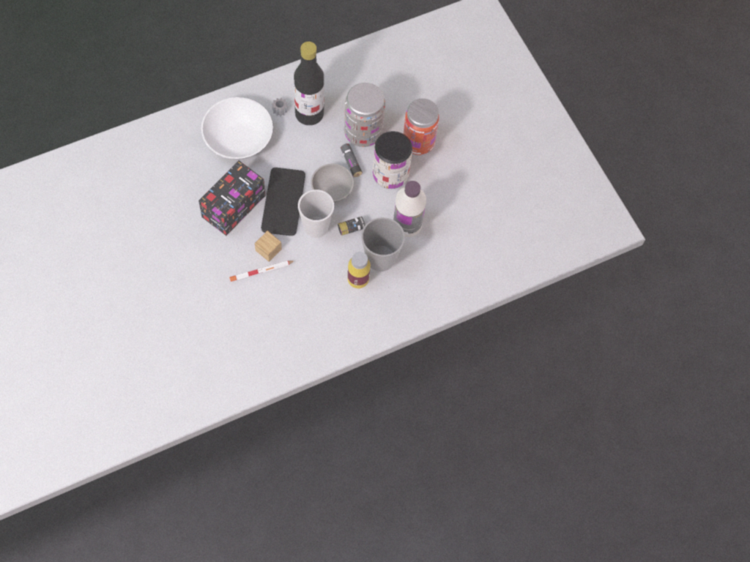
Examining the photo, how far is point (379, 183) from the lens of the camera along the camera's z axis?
2456mm

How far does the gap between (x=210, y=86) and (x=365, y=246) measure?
4.215 ft

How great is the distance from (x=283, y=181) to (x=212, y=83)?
106.3 centimetres

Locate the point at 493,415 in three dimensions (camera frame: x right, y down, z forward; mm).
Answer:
(296, 336, 3051)

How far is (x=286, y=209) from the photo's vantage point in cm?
242.6

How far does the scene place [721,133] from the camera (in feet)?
11.215

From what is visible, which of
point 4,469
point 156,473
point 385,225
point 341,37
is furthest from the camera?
point 341,37

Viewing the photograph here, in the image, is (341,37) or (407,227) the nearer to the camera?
(407,227)

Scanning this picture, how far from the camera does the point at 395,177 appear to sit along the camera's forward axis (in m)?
2.417

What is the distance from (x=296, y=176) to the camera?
2.457 metres

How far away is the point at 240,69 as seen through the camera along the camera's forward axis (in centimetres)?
343.7

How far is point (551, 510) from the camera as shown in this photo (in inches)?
116.48

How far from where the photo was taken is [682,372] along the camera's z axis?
10.234ft

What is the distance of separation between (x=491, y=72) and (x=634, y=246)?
0.483 meters

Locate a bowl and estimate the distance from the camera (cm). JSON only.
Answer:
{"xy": [333, 181], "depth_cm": 246.1}

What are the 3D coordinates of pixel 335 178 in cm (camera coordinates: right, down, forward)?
(-8.1, -20.6, 246.4)

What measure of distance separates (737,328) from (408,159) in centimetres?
123.8

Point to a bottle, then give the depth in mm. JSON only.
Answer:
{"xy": [359, 270], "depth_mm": 2306}

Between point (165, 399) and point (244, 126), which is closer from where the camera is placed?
point (165, 399)
